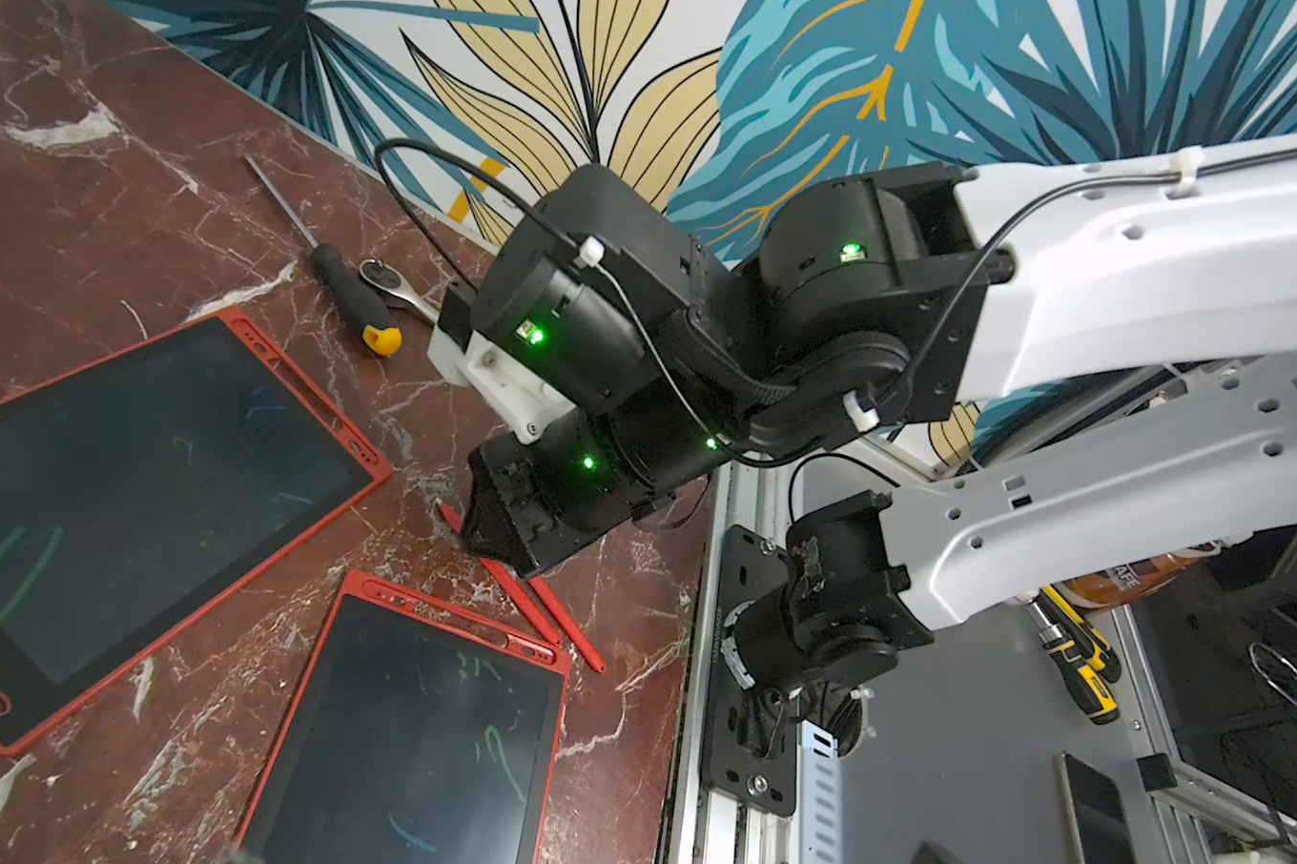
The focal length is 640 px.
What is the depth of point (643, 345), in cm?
23.3
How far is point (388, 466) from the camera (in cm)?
41.1
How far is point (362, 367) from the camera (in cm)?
44.1
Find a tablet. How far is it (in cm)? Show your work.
Pixel: (45, 533)
Edge pixels: (10, 398), (181, 628)
Size in pixels = √((181 − 10)² + (628 − 398)²) = 287 px
Actual size ≈ 14.3 cm
Distance from the camera = focal length × actual size / size in pixels = 640 × 14.3 / 287 = 31.9 cm
